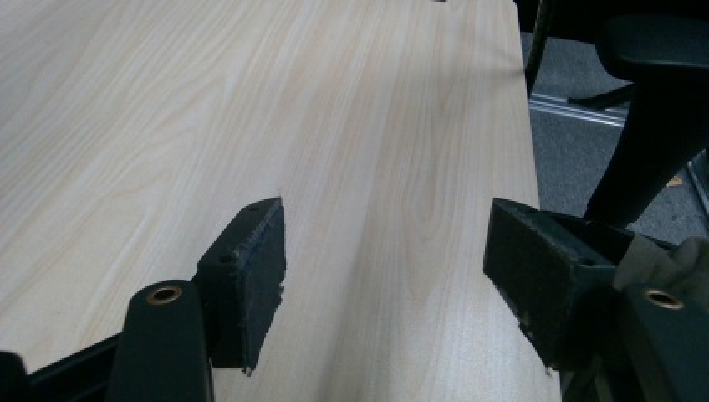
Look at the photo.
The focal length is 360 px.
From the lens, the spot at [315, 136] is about 25.0 cm away.
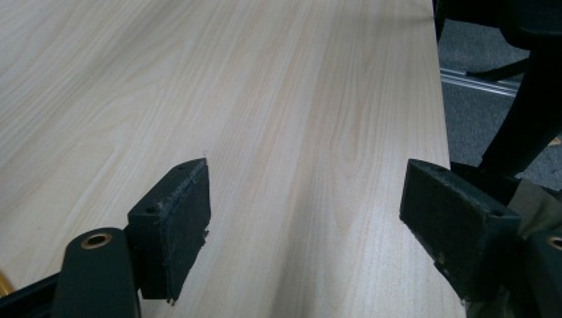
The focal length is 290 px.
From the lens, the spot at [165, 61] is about 25.0 cm away.
